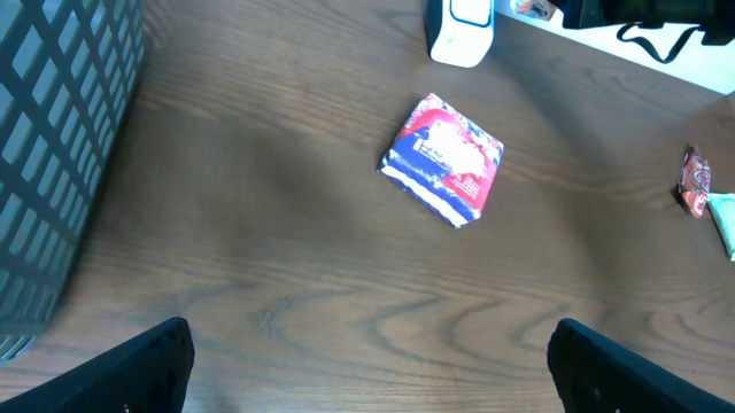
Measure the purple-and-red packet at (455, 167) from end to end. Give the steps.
Actual span: about 13.7 cm
Endpoints: (402, 129), (489, 192)
Span in the image = sqrt((489 - 402)^2 + (192 - 129)^2) = 107 px
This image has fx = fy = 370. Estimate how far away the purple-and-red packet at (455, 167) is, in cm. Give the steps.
Distance = focal length * actual span / span in the image = 370 * 13.7 / 107 = 47.4 cm
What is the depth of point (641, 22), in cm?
34.9
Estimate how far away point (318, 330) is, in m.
0.386
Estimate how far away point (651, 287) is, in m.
0.588
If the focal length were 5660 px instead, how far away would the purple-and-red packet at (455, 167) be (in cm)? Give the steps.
Distance = focal length * actual span / span in the image = 5660 * 13.7 / 107 = 724.7 cm
